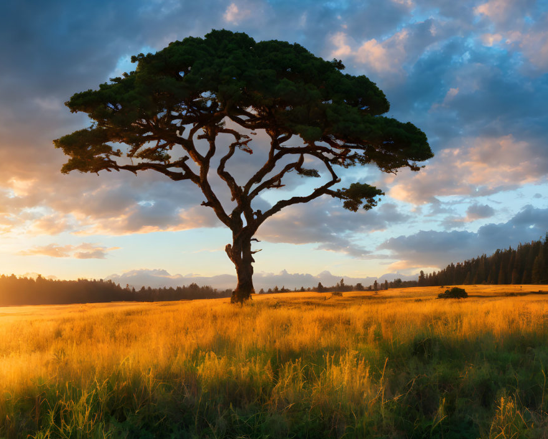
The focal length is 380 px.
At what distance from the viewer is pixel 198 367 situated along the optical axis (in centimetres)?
574

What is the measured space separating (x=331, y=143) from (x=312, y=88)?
355 centimetres

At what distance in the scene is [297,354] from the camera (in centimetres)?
703

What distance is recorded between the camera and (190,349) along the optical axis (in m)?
7.53

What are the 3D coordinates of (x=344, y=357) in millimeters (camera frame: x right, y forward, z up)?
(1170, 6340, -2304)

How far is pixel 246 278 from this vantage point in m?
22.7

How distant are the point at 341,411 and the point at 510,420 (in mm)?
1853

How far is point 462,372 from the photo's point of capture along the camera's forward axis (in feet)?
19.5

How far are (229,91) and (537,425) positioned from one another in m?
16.4

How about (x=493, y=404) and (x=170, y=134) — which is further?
(x=170, y=134)

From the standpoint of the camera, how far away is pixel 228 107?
19.0 m

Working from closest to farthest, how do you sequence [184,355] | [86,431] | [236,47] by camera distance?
[86,431]
[184,355]
[236,47]

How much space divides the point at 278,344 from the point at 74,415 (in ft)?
13.4

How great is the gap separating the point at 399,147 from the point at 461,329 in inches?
482

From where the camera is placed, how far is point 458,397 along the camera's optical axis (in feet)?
16.7

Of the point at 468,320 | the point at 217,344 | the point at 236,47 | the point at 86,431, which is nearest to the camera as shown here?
the point at 86,431

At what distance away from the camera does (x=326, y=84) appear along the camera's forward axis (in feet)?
67.7

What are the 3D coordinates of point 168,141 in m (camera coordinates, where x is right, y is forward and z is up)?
(-6.21, 22.57, 4.58)

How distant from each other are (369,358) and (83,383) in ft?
14.7

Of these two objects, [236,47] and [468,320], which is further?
[236,47]

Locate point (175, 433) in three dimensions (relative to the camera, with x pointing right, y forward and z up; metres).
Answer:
(-1.08, 4.08, -2.32)

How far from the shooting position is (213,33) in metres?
21.4

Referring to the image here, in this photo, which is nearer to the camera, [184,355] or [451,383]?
[451,383]
